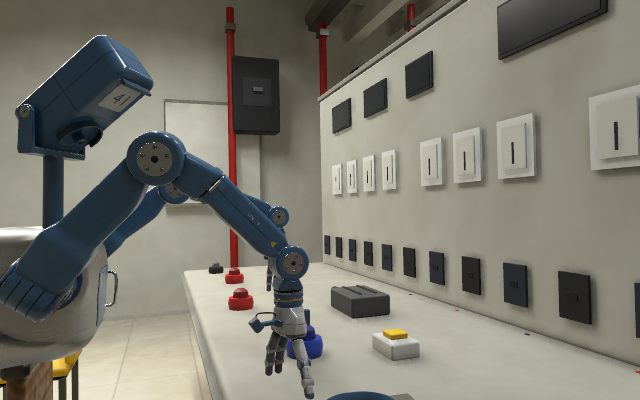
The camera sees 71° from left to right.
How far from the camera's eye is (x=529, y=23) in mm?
1574

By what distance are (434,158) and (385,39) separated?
5168 mm

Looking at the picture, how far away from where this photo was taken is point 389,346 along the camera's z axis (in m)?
1.353

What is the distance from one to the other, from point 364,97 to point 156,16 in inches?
159.82

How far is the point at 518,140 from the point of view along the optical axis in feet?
5.336

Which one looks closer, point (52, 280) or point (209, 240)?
point (52, 280)

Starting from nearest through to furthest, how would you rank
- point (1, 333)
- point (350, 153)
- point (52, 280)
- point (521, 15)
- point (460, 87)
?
point (52, 280) < point (1, 333) < point (521, 15) < point (460, 87) < point (350, 153)

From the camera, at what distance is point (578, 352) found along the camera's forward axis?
1.391 metres

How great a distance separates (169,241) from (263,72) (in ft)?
8.068

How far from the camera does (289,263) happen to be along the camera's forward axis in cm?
87.3

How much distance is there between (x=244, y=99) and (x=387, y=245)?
11.957ft

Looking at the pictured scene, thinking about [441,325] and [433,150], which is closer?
[441,325]

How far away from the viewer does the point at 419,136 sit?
229.3 centimetres

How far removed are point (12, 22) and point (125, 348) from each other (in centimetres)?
395.6

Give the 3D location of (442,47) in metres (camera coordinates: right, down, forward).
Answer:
(0.570, -0.710, 2.094)

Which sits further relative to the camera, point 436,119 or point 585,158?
point 436,119

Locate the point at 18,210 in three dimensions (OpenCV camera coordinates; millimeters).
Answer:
(-3467, 121, 5174)

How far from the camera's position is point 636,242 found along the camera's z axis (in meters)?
1.246

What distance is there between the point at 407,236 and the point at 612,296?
117.2cm

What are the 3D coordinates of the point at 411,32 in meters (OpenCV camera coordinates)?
(0.474, -0.868, 2.333)

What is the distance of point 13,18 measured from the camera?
17.059ft

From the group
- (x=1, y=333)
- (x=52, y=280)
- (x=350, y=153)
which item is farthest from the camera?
(x=350, y=153)

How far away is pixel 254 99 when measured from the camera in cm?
567.7
